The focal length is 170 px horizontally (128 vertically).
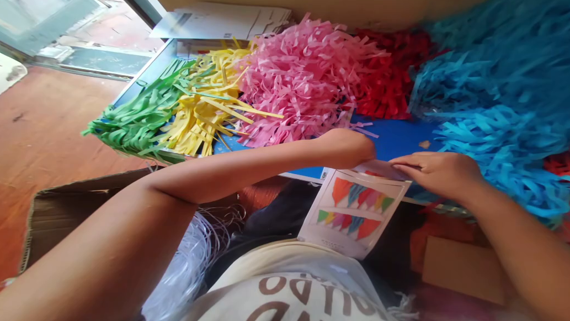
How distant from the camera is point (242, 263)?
369 millimetres

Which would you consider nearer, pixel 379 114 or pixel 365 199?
pixel 365 199

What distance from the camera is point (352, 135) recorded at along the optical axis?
0.239 metres

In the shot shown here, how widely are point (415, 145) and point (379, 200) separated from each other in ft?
0.599

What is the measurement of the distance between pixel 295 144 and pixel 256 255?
327 mm

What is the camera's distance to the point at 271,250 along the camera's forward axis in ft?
1.204

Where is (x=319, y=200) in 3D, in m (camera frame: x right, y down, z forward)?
(0.067, 0.104, 0.332)

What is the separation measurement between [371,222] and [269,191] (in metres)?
0.654

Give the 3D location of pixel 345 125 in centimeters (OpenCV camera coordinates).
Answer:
(13.4, -10.4, 37.2)

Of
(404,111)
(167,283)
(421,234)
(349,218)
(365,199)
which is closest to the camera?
(365,199)

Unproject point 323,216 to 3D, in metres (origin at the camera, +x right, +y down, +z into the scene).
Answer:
(0.076, 0.145, 0.334)

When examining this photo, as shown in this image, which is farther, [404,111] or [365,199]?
[404,111]

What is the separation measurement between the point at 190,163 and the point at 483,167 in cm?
48.6

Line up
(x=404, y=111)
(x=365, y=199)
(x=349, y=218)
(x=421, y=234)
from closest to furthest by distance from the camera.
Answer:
(x=365, y=199)
(x=349, y=218)
(x=404, y=111)
(x=421, y=234)

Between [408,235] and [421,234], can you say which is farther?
[421,234]

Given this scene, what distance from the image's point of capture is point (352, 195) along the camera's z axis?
0.287 m

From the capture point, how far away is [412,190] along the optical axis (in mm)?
294

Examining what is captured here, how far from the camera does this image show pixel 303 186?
424mm

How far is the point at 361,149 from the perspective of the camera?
22.6cm

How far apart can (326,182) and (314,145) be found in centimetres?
12.5

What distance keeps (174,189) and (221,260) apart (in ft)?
0.967

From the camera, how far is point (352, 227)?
1.039ft

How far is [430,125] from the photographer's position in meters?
0.341
